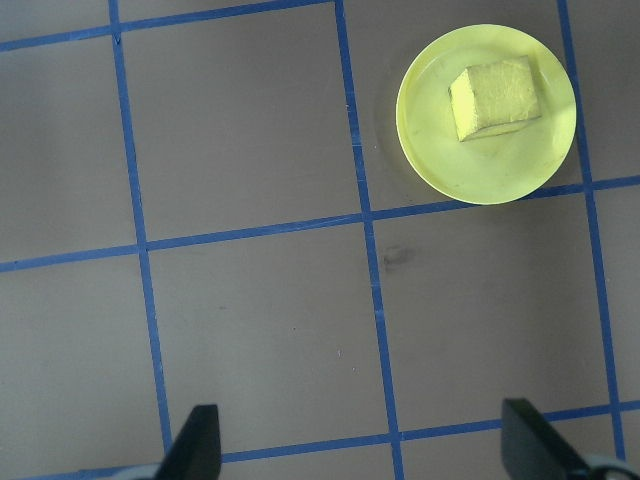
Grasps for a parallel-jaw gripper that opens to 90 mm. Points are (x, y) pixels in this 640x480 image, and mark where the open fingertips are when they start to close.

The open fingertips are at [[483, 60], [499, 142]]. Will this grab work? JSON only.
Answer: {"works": true}

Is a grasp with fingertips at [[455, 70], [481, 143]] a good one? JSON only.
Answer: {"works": true}

